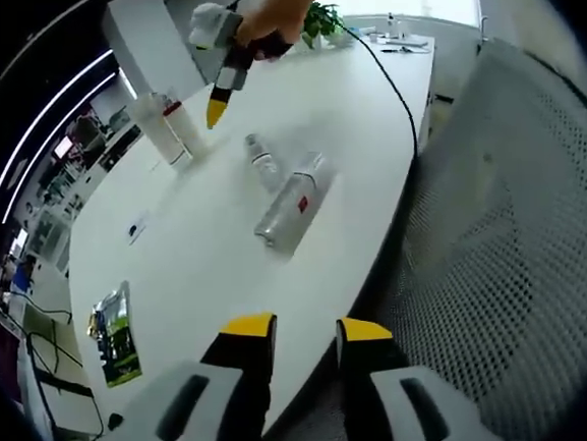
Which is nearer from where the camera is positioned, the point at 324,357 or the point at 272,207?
the point at 324,357

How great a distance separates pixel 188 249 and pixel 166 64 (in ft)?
9.75

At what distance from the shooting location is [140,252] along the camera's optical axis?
11.43 inches

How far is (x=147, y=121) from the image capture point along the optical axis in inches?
11.34

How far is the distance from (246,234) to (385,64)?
666 mm

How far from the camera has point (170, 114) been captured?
1.028 ft

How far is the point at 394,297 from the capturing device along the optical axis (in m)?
0.17

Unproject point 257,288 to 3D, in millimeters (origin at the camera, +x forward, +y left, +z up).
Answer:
(199, 35, -66)

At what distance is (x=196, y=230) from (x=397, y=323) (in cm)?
26.1

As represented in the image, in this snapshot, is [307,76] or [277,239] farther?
[307,76]

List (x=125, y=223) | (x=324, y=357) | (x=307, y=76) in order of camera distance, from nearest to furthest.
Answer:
(x=324, y=357) → (x=125, y=223) → (x=307, y=76)

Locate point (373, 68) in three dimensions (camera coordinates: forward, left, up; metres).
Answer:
(0.489, -0.236, 0.452)

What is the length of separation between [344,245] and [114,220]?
1.768ft

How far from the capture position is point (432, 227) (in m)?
0.17

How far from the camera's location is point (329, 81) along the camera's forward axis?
0.47 m

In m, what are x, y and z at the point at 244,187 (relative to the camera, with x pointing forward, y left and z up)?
(0.294, 0.069, 0.046)

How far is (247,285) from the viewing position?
0.671ft

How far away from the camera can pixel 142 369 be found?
16.8 cm

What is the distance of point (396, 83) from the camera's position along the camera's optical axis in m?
0.39

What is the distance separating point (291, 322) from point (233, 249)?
0.355ft

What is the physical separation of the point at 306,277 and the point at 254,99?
0.53 metres

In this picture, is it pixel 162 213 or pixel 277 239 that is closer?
pixel 277 239

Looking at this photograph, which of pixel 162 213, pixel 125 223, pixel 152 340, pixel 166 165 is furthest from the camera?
pixel 166 165
